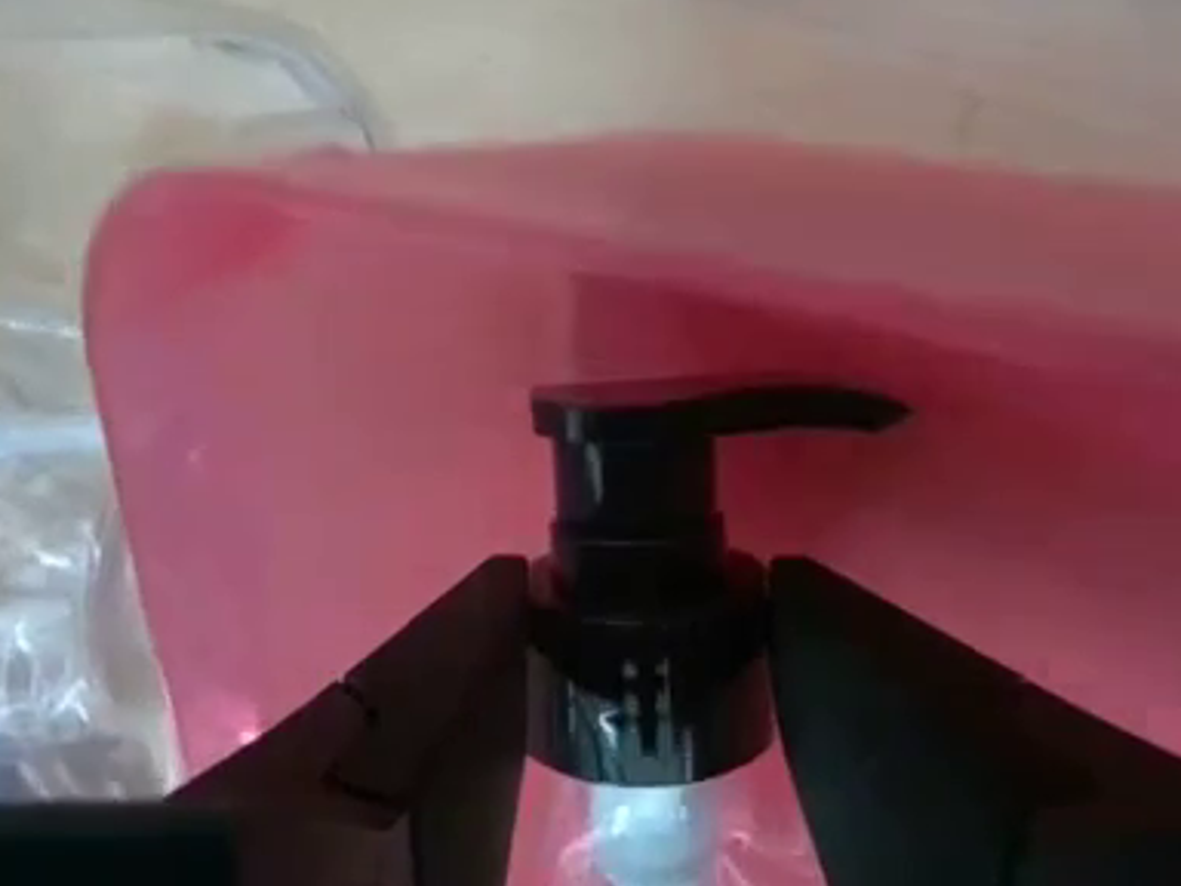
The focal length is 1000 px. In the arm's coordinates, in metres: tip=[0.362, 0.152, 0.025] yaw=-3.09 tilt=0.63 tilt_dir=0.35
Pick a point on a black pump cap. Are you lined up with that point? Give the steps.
Black pump cap: pixel (647, 432)
Spot straight below the gripper: (655, 607)
Offset right in the picture ≈ 0.000 m
Offset up in the picture ≈ 0.023 m
Picture right, in the arm's axes = (cos(yaw), sin(yaw)) = (cos(-3.09), sin(-3.09)) = (-0.999, -0.052)
Picture up, in the arm's axes = (-sin(yaw), cos(yaw)) = (0.052, -0.999)
Move = offset right · picture right + offset up · picture up = 0.000 · (-0.999, -0.052) + 0.023 · (0.052, -0.999) = (0.001, -0.023) m
New position = tip + move = (0.362, 0.152) + (0.001, -0.023) = (0.363, 0.129) m
Length of the move = √(0.001² + (-0.023)²) = 0.023 m
Lined up (within 0.02 m)? 0.023 ≥ 0.02, so no
